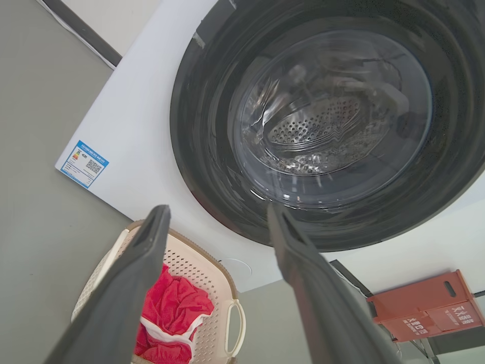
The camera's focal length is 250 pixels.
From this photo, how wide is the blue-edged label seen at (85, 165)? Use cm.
Somewhere near 6.7 cm.
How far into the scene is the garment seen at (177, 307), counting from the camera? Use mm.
554 mm from the camera.
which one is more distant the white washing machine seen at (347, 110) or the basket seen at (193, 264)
The basket is the more distant one.
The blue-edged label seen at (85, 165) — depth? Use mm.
Somewhere near 522 mm.
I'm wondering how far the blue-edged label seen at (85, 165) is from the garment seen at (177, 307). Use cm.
The distance is about 36.9 cm.
